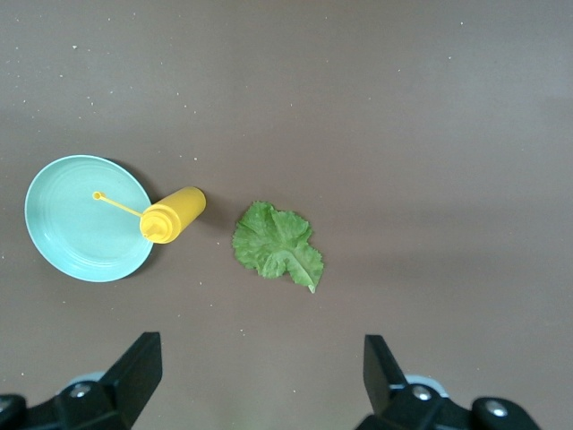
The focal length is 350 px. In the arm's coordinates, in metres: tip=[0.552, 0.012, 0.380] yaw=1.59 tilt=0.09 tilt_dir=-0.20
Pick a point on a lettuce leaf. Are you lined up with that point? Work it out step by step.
Lettuce leaf: pixel (271, 245)
Spot straight below the gripper: (284, 205)
Offset right in the picture ≈ -0.020 m
Offset up in the picture ≈ -0.063 m
Picture right, in the arm's axes = (cos(yaw), sin(yaw)) = (cos(1.59), sin(1.59)) = (-0.019, 1.000)
Picture up, in the arm's axes = (-sin(yaw), cos(yaw)) = (-1.000, -0.019)
Move = offset right · picture right + offset up · picture up = -0.020 · (-0.019, 1.000) + (-0.063) · (-1.000, -0.019) = (0.063, -0.019) m
New position = tip + move = (0.552, 0.012) + (0.063, -0.019) = (0.615, -0.007) m
Distance to move = √(0.063² + (-0.019)²) = 0.066 m
Lined up (within 0.02 m)? 0.066 ≥ 0.02, so no
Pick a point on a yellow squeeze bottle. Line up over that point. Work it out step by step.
Yellow squeeze bottle: pixel (166, 219)
Spot straight below the gripper: (284, 205)
Offset right in the picture ≈ -0.131 m
Offset up in the picture ≈ 0.012 m, after correcting for the viewing angle (in raw pixels, the point is below the landing spot)
Picture right, in the arm's axes = (cos(yaw), sin(yaw)) = (cos(1.59), sin(1.59)) = (-0.019, 1.000)
Picture up, in the arm's axes = (-sin(yaw), cos(yaw)) = (-1.000, -0.019)
Move = offset right · picture right + offset up · picture up = -0.131 · (-0.019, 1.000) + 0.012 · (-1.000, -0.019) = (-0.010, -0.131) m
New position = tip + move = (0.552, 0.012) + (-0.010, -0.131) = (0.542, -0.119) m
Distance to move = √((-0.010)² + (-0.131)²) = 0.131 m
Lined up to begin with (within 0.02 m)? 0.131 ≥ 0.02, so no
